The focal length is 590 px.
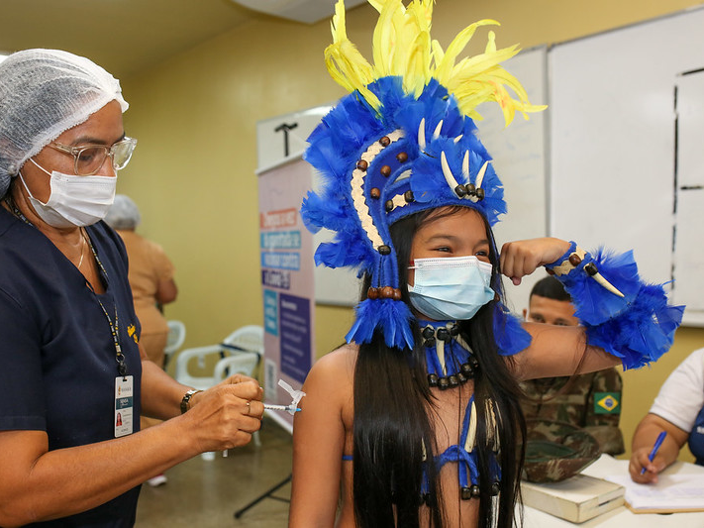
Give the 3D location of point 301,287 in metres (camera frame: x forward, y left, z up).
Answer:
(3.05, 0.26, -0.12)

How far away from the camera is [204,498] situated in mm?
3888

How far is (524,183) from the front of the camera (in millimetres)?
3409

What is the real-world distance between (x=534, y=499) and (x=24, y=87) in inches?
63.7

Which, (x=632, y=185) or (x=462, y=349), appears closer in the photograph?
(x=462, y=349)

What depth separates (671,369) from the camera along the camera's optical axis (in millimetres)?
2910

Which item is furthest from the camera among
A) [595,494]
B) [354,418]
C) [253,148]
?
[253,148]

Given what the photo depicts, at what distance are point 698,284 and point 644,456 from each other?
4.03 ft

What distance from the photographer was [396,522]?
125 cm

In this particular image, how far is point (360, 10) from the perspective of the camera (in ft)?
13.6

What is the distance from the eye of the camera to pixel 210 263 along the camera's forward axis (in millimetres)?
6128

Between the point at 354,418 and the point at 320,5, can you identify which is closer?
the point at 354,418

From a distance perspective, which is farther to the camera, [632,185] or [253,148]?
[253,148]

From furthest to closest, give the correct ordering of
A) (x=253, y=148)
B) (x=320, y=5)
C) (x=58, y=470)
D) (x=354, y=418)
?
(x=253, y=148), (x=320, y=5), (x=354, y=418), (x=58, y=470)

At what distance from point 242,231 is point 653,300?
14.9 feet

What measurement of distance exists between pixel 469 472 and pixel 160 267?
352cm

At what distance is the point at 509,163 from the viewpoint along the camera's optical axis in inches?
137

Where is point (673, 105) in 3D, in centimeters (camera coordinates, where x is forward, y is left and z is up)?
(283, -153, 75)

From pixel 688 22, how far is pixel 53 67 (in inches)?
109

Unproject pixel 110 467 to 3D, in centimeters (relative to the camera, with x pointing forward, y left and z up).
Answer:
(102, 42, -35)

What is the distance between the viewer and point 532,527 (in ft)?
5.20

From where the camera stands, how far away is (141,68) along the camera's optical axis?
6826 millimetres

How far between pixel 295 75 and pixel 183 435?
14.0 feet
